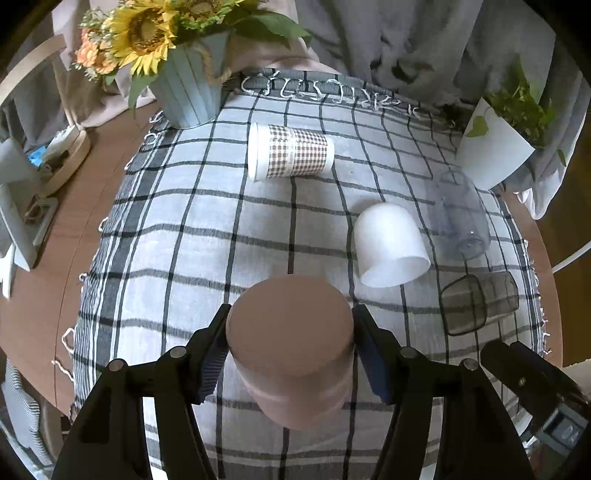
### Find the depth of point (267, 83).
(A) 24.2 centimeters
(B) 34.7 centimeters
B

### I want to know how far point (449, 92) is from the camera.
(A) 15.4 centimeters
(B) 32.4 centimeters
B

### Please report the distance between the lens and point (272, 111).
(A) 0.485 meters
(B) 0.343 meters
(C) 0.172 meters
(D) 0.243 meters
B

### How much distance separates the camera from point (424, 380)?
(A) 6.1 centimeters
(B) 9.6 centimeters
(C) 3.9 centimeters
A

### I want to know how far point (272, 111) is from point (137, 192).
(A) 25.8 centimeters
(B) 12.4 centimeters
A

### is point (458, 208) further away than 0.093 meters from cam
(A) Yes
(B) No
A

